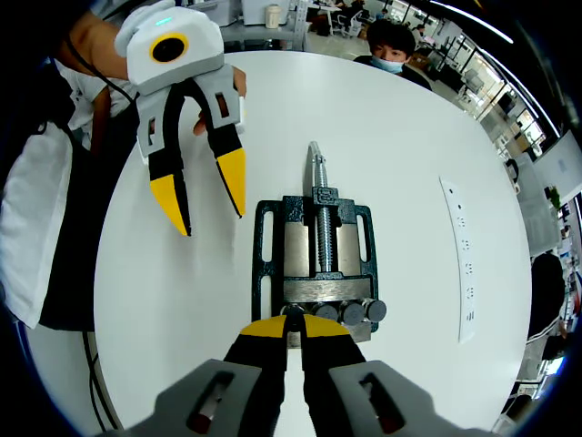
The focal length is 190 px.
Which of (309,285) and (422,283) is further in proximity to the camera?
(422,283)

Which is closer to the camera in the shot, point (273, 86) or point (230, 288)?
point (230, 288)

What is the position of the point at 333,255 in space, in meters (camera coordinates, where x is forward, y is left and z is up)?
(0.183, -0.038, -0.030)

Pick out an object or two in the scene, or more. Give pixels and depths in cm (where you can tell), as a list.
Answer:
- end stopper (293, 311)
- person (397, 46)
- pale cup (272, 15)
- round white table (183, 300): 17.5 cm

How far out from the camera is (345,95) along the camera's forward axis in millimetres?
324

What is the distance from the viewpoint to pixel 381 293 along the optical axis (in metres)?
0.200

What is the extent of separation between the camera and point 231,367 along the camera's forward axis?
0.182 feet

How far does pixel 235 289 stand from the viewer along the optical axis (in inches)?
7.39

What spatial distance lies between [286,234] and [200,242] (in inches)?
3.95

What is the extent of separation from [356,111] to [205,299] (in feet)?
1.267

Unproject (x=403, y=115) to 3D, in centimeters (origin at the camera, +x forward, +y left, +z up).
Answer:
(33.0, -24.6, 24.7)

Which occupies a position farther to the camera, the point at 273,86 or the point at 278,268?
the point at 273,86

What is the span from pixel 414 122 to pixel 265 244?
0.413 m

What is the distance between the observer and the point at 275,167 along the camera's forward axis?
241mm

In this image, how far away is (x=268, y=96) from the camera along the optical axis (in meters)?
0.298

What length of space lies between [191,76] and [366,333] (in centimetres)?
25.3

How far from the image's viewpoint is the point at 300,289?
0.504 feet

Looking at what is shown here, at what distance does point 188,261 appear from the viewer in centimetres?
19.1
